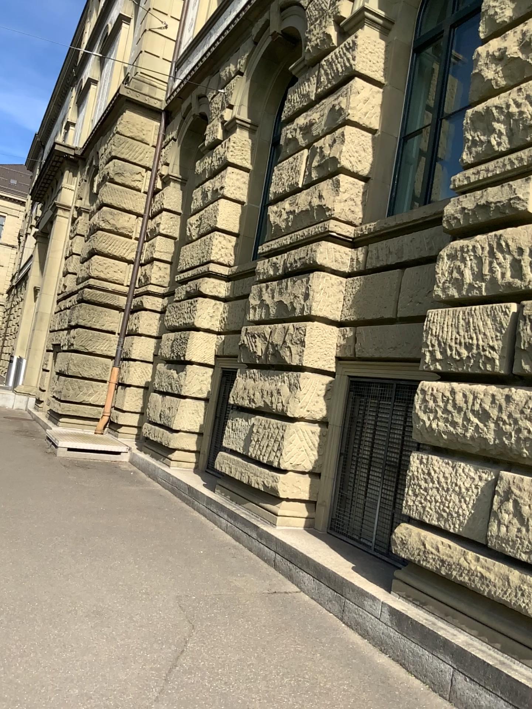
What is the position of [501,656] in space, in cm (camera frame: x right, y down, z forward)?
(127, 166, 316)

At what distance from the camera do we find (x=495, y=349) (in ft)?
11.9

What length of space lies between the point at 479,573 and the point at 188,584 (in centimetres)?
205

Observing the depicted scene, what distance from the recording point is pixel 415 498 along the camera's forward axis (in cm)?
400

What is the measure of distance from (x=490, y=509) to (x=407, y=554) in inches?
28.7

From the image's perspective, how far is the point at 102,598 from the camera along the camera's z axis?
153 inches

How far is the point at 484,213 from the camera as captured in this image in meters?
4.00

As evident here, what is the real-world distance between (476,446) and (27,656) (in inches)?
110

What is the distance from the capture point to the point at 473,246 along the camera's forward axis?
3922 millimetres

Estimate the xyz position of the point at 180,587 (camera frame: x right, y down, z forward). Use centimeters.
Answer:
(-61, 172, 422)

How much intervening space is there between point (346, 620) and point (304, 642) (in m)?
0.43

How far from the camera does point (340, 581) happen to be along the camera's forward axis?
4387mm

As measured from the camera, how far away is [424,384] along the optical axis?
4.06 meters

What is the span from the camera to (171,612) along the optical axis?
3.82m

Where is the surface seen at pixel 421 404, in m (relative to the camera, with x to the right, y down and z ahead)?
(1.08, 0.40, 4.08)

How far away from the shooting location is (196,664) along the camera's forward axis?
3.24 metres
